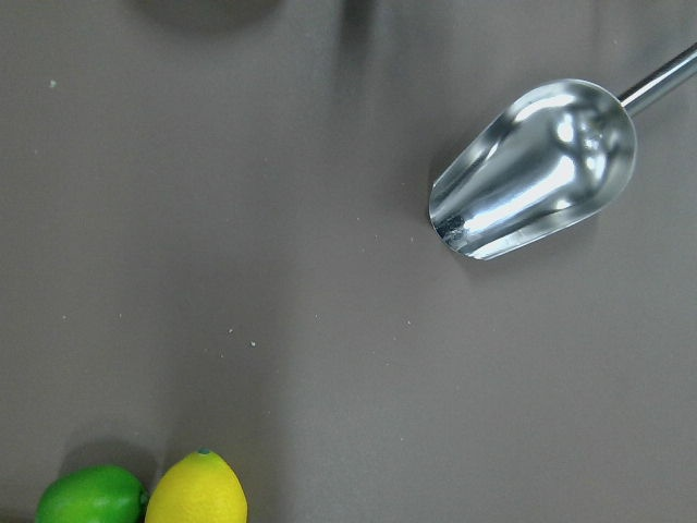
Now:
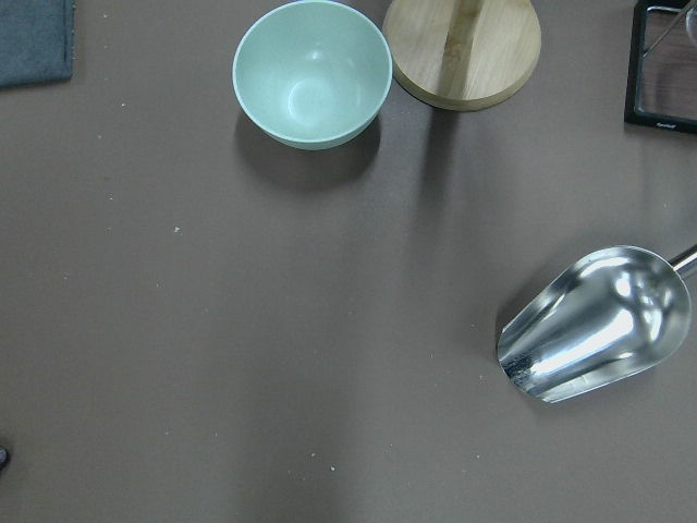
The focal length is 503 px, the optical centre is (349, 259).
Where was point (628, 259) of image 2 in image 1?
[573, 98]
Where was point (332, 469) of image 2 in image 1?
[253, 344]
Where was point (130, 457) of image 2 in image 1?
[24, 344]
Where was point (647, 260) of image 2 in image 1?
[593, 98]
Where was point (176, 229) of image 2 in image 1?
[52, 83]
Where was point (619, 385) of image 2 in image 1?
[557, 238]
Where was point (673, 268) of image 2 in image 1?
[621, 104]
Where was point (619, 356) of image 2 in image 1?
[557, 207]
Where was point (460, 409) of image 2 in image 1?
[389, 274]
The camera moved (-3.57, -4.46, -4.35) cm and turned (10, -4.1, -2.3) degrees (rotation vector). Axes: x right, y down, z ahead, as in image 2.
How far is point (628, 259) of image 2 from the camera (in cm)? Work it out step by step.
Match in image 1: (573, 98)
Lens distortion: small
With the camera's turn undone = (573, 98) rotated by (-10, 4.1, 2.3) degrees = (613, 196)
Disparity in y = 196 − 259 = -63 px
Pixels from centre = 196 − 259 = -63 px
Depth = (focal length × move down − pixels from centre × move ahead) ÷ disparity = (503 × (-4.46) − (-63) × (-4.35)) ÷ (-63) = (-2243.38 − 274.05) ÷ (-63) = -2517.43 ÷ (-63) = 40.0 cm
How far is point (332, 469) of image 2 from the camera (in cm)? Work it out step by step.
Match in image 1: (253, 344)
Lens distortion: small
With the camera's turn undone = (253, 344) rotated by (-10, 4.1, 2.3) degrees = (281, 433)
Disparity in x = 281 − 332 = -51 px
Pixels from centre = 281 − 349 = -68 px
Depth = (focal length × move right − pixels from centre × move ahead) ÷ disparity = (503 × (-3.57) − (-68) × (-4.35)) ÷ (-51) = (-1795.71 − 295.8) ÷ (-51) = -2091.51 ÷ (-51) = 41.0 cm
